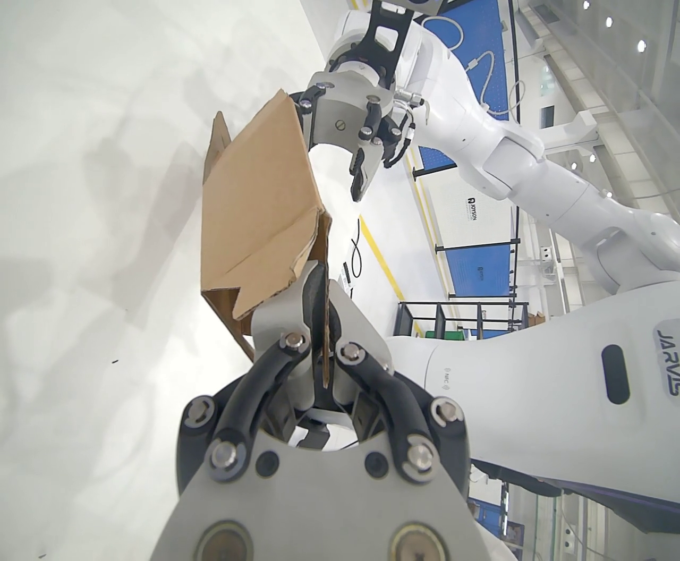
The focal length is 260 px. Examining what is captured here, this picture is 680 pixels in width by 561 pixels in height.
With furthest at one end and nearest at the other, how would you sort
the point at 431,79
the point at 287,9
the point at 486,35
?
the point at 486,35 > the point at 287,9 > the point at 431,79

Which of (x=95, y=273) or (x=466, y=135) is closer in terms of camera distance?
(x=95, y=273)

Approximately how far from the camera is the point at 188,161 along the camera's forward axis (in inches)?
10.36

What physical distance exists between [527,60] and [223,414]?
6.054 meters

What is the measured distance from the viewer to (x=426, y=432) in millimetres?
63

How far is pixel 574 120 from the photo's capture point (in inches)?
141.00

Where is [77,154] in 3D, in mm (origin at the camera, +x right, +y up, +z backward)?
(-194, 102, -183)

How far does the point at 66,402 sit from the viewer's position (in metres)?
0.173

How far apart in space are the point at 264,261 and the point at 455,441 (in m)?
0.095

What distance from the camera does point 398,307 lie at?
2.585 meters

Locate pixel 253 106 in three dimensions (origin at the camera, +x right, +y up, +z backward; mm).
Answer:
(-99, 244, -339)

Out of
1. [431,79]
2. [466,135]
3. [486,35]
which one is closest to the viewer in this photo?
[431,79]

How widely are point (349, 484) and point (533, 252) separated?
17.533ft

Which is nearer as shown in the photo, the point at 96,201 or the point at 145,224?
the point at 96,201

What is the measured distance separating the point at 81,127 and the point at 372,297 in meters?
2.016

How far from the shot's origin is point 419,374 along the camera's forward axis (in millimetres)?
480

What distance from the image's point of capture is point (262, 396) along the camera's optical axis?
0.073m

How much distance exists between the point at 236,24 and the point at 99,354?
0.421 meters

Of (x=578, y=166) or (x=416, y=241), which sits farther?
(x=578, y=166)

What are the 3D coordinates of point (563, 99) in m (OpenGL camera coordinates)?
(3.870, 3.008, -3.727)

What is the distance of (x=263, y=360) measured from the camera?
8.2 centimetres

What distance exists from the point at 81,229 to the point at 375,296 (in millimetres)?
2064

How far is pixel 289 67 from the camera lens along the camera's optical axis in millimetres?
403
